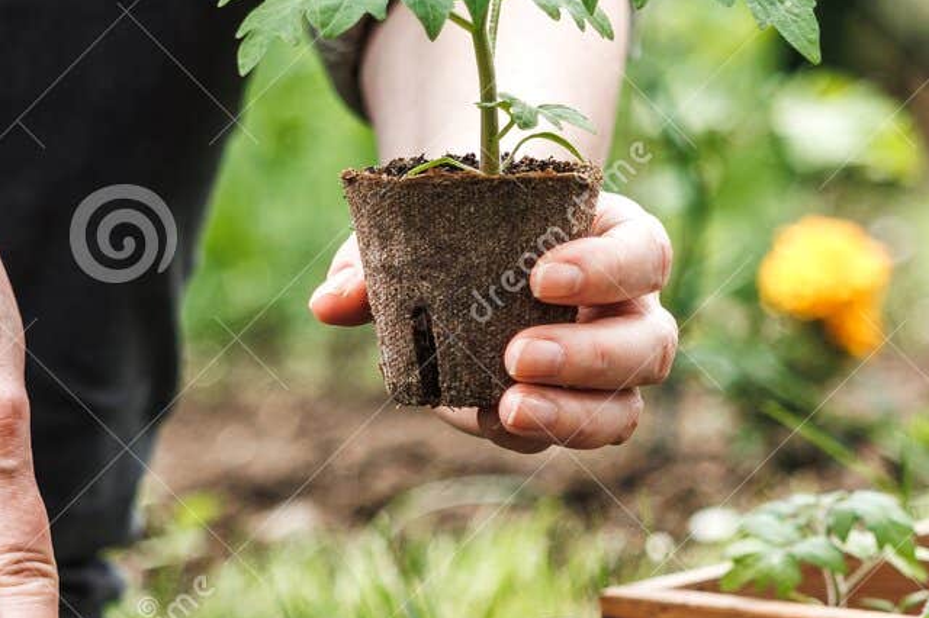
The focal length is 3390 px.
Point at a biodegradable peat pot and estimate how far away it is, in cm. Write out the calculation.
Location: (460, 266)
Edges: (394, 401), (521, 160)
Apparent span = √((521 - 394)² + (401 - 160)²) = 272 px
Physical span ≈ 7.7 cm
Depth = focal length × physical span / apparent span = 3390 × 7.7 / 272 = 96.0 cm
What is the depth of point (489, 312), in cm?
95.3
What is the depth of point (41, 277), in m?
1.207
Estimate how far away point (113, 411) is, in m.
1.243
